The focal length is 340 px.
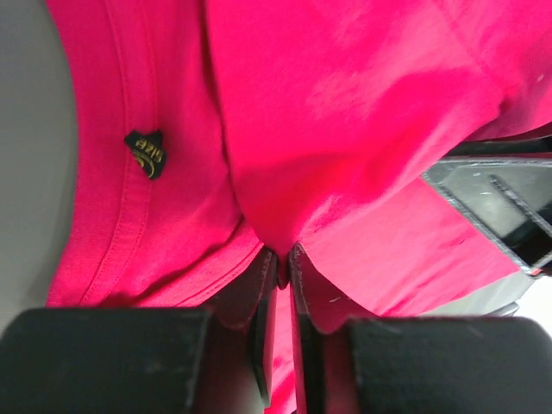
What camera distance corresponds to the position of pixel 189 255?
0.150 meters

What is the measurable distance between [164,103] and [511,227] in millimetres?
193

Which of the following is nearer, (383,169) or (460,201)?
(383,169)

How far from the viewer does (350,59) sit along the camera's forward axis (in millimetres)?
134

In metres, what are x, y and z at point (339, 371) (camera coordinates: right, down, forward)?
(0.007, 0.020, 0.041)

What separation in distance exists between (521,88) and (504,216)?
0.082m

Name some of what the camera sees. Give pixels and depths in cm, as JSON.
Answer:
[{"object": "small black label", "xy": [146, 153], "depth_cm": 10.4}, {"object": "red cloth", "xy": [345, 103], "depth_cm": 14.5}]

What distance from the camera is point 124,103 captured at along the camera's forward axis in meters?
0.100

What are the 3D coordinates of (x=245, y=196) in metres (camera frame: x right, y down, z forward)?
(-0.015, -0.005, 0.144)

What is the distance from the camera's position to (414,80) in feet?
0.523

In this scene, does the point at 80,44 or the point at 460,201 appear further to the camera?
the point at 460,201

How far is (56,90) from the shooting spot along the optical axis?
0.302 feet

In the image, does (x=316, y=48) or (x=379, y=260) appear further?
(x=379, y=260)

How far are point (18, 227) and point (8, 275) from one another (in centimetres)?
2.0

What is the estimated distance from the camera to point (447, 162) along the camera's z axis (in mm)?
176

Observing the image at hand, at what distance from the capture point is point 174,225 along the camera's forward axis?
13.4cm

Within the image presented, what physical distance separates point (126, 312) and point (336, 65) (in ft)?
0.406

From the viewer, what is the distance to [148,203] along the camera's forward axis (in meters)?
0.122
